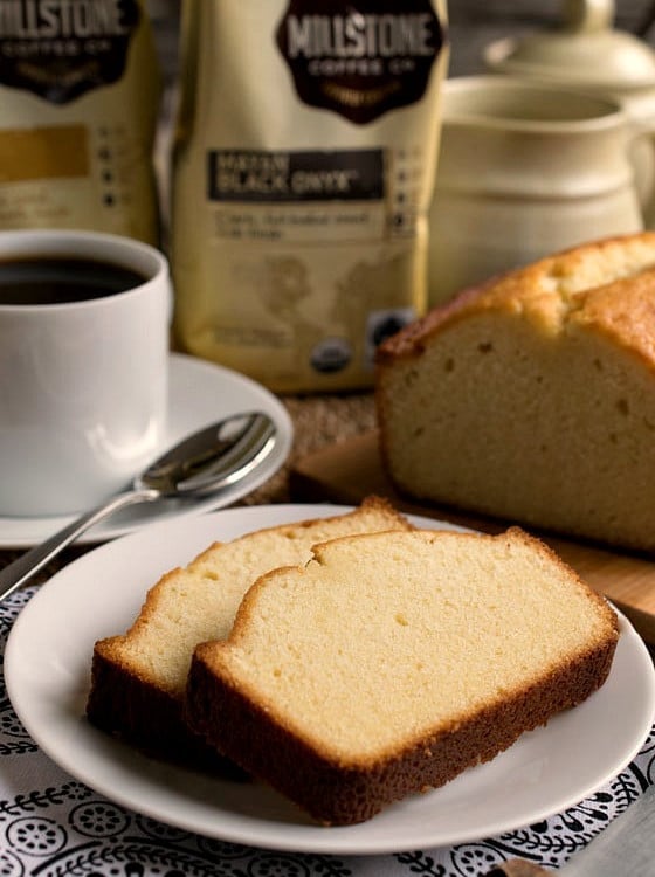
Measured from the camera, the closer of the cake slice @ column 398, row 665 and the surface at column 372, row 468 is the cake slice @ column 398, row 665.
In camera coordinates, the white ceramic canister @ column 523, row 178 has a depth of 71.6 centimeters.
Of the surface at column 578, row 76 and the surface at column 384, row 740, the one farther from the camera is the surface at column 578, row 76.
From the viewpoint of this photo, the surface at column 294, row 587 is 48.9 centimeters away.
